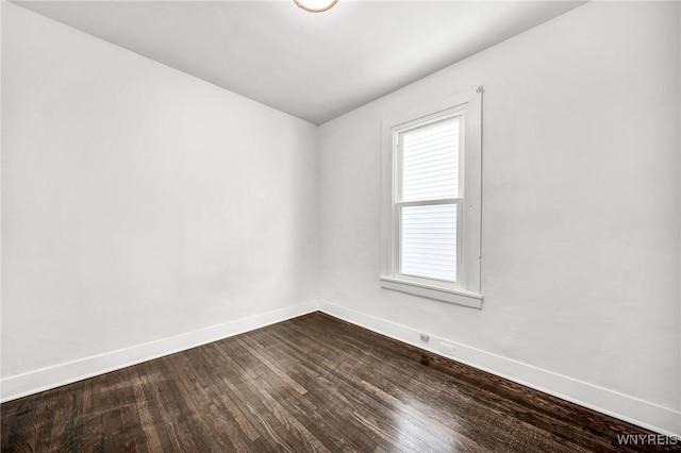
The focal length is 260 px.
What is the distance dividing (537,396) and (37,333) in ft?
11.8

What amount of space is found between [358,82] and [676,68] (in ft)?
7.24

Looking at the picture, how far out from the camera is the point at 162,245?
2.47 m

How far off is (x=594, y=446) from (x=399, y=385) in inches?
42.9

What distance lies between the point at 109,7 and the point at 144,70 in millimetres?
548

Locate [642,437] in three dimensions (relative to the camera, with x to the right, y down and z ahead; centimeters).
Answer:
(171, 120, 150)

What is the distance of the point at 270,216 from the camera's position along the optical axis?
3330 mm

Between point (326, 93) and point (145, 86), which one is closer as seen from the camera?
point (145, 86)

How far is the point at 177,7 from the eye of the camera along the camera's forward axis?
1.84 m

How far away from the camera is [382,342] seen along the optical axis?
108 inches

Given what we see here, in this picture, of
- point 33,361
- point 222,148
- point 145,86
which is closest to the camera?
point 33,361

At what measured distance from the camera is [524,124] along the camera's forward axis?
2.03 m

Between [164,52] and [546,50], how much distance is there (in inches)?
120

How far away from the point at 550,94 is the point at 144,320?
148 inches

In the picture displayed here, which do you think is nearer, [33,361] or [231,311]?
[33,361]

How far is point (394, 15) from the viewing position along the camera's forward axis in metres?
1.88

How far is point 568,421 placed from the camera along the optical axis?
1.62 meters

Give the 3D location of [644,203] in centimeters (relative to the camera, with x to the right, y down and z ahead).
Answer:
(184, -14, 160)

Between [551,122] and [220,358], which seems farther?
[220,358]

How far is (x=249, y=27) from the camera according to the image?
2.00 m

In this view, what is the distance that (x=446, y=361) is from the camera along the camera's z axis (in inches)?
92.7

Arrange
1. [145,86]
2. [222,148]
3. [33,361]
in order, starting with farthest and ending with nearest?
[222,148]
[145,86]
[33,361]

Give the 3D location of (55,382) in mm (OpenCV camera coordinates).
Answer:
(-2105, 1153, 1957)
